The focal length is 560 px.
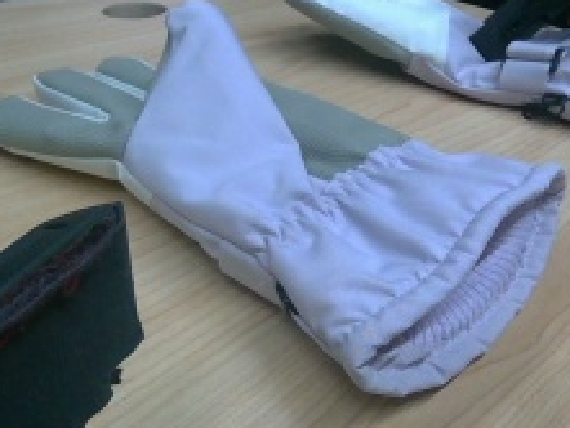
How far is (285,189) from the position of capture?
0.600 feet

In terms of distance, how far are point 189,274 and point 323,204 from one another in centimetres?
5.5

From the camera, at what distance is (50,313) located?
7.2cm

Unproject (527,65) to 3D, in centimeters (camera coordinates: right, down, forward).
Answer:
(13.5, -8.3, 29.7)

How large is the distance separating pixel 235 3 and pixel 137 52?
14.1 cm

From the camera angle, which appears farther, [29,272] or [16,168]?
[16,168]

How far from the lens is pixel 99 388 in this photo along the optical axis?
0.275 ft

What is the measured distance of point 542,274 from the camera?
0.638ft

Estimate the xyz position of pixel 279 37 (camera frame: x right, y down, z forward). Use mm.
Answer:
(-3, -130, 413)

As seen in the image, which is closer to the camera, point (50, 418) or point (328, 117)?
point (50, 418)

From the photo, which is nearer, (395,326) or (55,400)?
(55,400)

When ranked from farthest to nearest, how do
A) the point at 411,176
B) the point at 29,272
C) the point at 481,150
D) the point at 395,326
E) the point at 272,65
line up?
the point at 272,65 → the point at 481,150 → the point at 411,176 → the point at 395,326 → the point at 29,272

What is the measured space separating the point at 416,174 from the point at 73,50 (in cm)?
28.9

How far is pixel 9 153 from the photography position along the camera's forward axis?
269 mm

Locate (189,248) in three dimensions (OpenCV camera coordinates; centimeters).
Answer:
(-3.4, 1.3, 21.0)

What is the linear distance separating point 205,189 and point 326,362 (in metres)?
0.069

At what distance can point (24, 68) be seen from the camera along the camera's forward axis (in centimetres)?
35.8

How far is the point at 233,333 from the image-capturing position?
17.5 cm

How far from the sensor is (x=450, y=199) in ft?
0.551

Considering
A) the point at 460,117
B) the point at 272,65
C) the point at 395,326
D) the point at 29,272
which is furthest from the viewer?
the point at 272,65

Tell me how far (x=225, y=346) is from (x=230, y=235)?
34 millimetres

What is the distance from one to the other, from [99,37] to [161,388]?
32.0cm

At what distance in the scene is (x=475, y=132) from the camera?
11.37 inches
